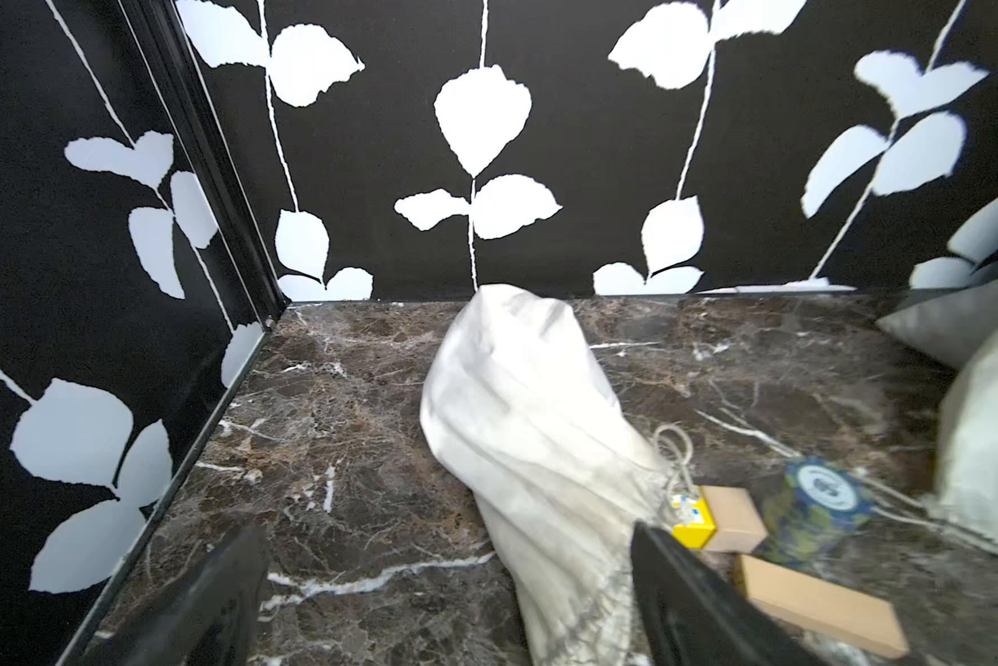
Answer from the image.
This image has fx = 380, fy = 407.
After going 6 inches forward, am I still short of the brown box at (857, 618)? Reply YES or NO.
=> NO
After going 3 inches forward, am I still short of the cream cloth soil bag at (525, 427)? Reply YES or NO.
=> YES
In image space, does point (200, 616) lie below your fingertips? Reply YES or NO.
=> YES
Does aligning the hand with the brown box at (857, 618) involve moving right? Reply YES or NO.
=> YES
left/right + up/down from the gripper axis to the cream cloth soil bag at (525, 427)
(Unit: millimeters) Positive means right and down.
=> +54, +85
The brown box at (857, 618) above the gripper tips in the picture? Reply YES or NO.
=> NO
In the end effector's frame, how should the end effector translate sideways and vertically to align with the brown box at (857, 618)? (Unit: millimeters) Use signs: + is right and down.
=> +238, +151
